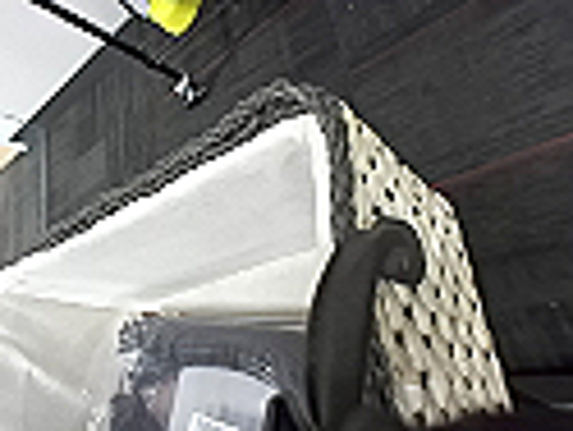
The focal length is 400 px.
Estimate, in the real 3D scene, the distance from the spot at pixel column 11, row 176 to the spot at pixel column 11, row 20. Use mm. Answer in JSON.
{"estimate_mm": 991}
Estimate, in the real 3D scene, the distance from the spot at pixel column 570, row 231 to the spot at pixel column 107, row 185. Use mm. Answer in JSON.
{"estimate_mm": 1374}
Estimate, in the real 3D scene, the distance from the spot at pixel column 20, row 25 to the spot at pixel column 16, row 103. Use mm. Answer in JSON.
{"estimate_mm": 441}
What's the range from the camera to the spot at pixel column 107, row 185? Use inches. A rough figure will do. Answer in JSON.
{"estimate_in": 57}
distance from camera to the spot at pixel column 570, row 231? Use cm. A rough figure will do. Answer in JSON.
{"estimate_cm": 68}
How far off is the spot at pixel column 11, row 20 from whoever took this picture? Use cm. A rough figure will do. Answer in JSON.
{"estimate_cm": 130}
